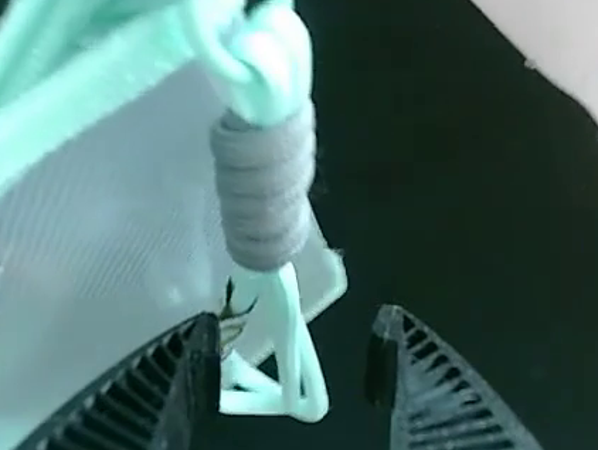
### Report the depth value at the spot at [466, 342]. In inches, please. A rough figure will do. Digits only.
14

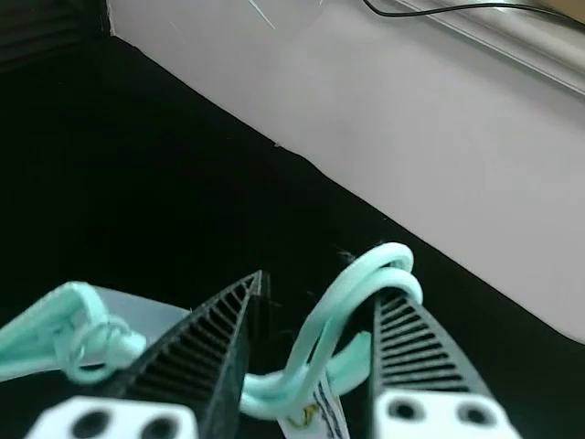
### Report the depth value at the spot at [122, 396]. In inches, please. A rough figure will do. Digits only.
3

